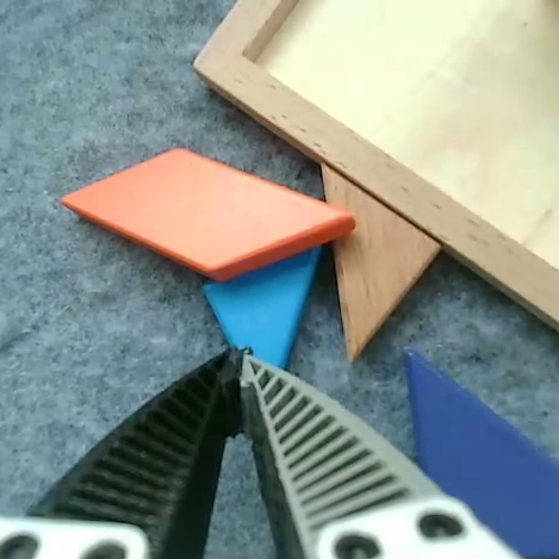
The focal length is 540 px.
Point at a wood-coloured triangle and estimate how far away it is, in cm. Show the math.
Location: (379, 258)
Edge pixels: (335, 263), (440, 248)
Span in pixels = sqrt((440 - 335)^2 + (263 - 248)^2) = 106 px
Real span ≈ 2.3 cm
Depth = focal length * real span / span in pixels = 540 * 2.3 / 106 = 11.7 cm
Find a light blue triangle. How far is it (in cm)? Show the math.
Location: (265, 304)
Edge pixels: (215, 281), (303, 308)
Span in pixels = sqrt((303 - 215)^2 + (308 - 281)^2) = 92 px
Real span ≈ 2.2 cm
Depth = focal length * real span / span in pixels = 540 * 2.2 / 92 = 12.9 cm
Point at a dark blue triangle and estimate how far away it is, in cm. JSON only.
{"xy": [497, 472], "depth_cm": 11.3}
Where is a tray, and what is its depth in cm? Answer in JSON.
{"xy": [426, 107], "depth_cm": 12.7}
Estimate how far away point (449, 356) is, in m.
0.126
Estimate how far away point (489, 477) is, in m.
0.113
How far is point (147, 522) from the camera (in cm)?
7.8
